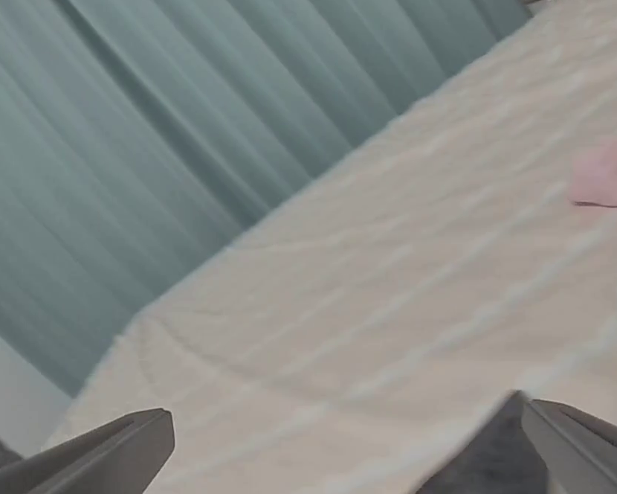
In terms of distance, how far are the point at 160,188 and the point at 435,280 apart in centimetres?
133.1

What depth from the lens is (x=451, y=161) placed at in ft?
1.64

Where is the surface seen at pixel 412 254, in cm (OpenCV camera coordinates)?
(10.9, 0.8, 39.8)

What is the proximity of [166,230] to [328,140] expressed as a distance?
0.75 meters

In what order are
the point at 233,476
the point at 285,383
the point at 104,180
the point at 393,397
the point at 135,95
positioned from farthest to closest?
the point at 104,180
the point at 135,95
the point at 285,383
the point at 233,476
the point at 393,397

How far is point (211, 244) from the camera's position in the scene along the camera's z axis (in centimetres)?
153.3

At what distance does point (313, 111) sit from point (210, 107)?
0.37m

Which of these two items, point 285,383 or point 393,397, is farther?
point 285,383

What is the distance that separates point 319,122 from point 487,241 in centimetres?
105.9

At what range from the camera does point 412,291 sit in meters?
0.35

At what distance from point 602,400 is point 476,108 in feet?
1.78

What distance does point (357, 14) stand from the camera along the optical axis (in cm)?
111.5

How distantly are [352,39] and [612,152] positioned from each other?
110.1cm

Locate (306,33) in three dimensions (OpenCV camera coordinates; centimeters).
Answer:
(-1.3, -69.7, 115.5)

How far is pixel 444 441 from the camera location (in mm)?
208

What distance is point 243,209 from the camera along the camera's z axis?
1447 mm

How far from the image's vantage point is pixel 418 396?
0.822 feet

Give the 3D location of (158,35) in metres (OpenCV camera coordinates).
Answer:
(-0.529, -0.720, 1.180)

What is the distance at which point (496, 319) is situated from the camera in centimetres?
25.1

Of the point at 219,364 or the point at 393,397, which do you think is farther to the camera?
the point at 219,364

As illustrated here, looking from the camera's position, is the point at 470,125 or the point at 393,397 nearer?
the point at 393,397

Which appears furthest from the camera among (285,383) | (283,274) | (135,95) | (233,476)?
(135,95)

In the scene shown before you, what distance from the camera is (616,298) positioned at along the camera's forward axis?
0.614 ft
